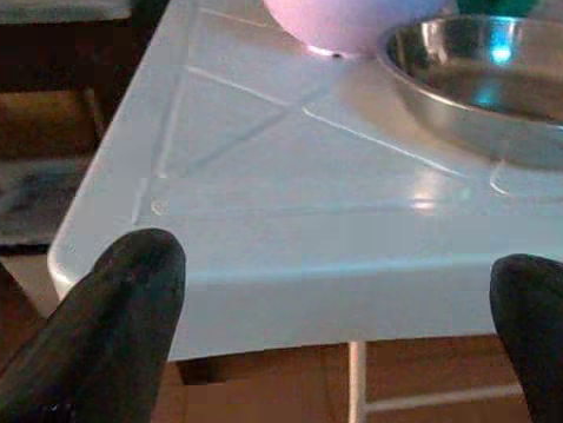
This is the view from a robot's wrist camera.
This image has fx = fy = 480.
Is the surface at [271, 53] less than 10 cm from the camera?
no

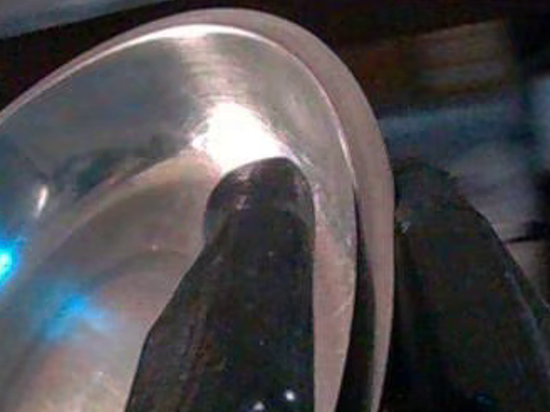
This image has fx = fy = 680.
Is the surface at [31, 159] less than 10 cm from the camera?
no

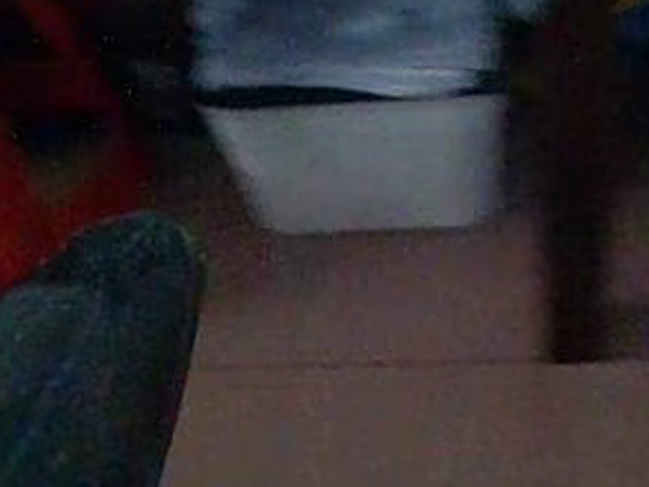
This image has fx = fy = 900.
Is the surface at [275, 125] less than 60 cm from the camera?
no

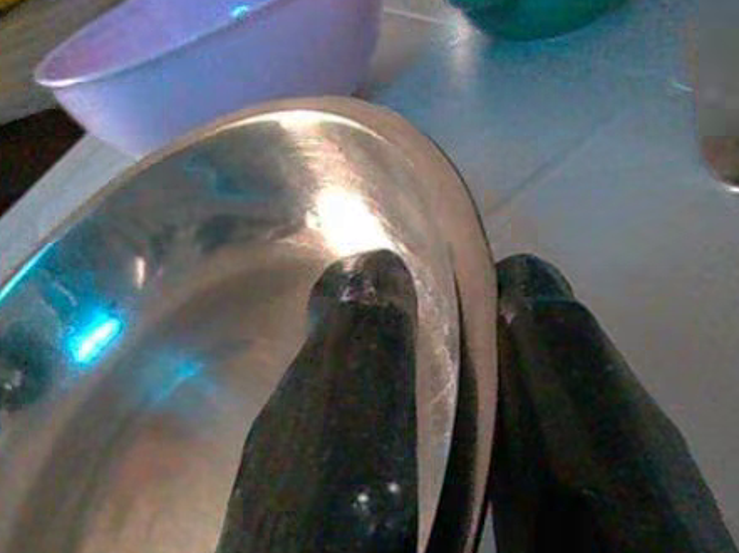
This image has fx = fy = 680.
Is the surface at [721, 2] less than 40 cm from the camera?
yes

